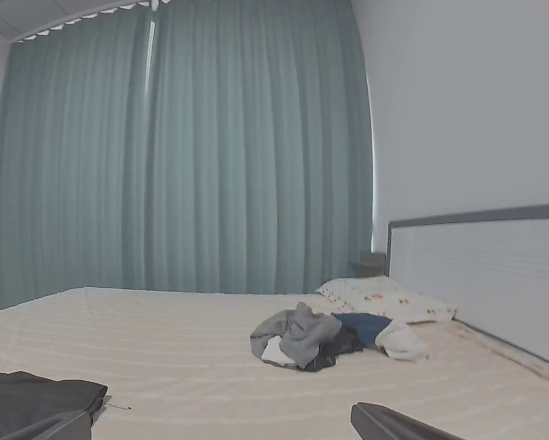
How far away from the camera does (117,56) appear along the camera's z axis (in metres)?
1.967

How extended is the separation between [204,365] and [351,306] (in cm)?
77.0

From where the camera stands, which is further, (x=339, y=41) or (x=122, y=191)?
(x=339, y=41)

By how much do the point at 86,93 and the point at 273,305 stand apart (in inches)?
87.82

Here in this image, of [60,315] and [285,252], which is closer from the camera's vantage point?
[60,315]

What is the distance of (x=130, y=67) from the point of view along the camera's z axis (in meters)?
1.967

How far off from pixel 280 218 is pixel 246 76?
3.622 feet

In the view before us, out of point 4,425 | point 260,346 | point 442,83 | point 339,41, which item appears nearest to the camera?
point 4,425

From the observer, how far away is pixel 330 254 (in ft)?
6.606

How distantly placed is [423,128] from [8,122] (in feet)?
10.678

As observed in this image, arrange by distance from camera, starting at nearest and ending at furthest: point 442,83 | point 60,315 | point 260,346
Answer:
point 260,346 → point 60,315 → point 442,83

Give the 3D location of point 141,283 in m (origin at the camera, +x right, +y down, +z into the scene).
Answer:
(-0.964, 0.445, 1.828)

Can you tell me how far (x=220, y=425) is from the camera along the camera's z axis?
0.381 m

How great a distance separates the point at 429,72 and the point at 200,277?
1.855 m

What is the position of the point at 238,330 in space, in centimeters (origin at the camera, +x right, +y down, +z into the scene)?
(-11.8, 38.7, 91.7)

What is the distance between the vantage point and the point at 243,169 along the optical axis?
1977 millimetres

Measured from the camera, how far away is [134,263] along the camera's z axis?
183.9 centimetres

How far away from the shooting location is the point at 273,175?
1.985 m

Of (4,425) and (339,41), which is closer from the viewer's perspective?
(4,425)

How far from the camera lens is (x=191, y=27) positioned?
2049 mm

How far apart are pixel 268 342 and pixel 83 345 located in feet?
1.807

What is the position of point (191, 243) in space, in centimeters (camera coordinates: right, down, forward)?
(-58.1, 15.6, 190.1)

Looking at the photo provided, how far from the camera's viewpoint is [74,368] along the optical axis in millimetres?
485
